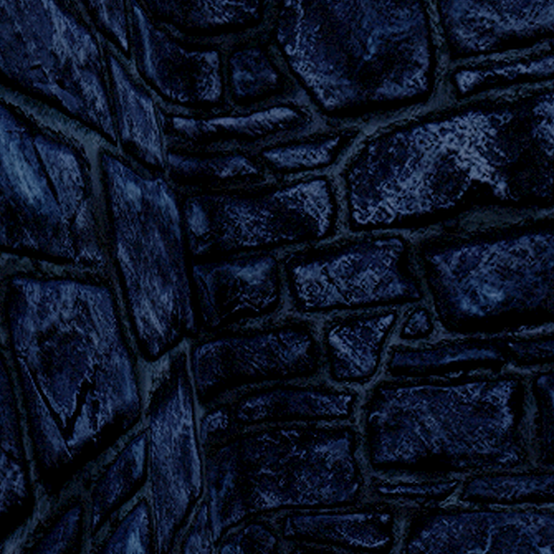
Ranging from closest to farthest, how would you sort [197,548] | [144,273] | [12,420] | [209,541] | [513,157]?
[12,420] → [144,273] → [197,548] → [209,541] → [513,157]

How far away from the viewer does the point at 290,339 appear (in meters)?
3.37

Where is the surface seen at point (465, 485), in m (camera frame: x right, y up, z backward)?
(1.14, -1.29, -3.32)

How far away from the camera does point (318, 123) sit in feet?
11.0

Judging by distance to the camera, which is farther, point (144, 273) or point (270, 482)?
point (270, 482)

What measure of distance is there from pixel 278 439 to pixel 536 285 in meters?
1.72

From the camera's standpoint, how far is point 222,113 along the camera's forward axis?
3.32 meters

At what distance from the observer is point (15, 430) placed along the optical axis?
3.63 feet

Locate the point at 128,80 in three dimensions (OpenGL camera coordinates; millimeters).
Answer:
(-660, 840, -2382)

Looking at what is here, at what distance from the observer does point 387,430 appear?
11.0 feet

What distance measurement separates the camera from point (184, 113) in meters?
3.15

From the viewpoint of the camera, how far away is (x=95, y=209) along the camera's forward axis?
70.4 inches

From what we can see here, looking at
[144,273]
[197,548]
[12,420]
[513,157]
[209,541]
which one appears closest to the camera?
[12,420]

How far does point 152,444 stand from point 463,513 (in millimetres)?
2241

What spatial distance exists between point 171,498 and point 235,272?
154 centimetres

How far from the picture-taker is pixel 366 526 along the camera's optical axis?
11.0ft

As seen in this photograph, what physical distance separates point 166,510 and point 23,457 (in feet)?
3.60

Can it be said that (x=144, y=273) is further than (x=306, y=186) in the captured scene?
No

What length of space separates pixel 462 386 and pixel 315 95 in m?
1.91

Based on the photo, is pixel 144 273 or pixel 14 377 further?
pixel 144 273

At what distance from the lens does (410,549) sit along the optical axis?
3342 mm

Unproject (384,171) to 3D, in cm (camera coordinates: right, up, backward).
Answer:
(58, 58, -332)

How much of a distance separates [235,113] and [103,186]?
1.61 metres
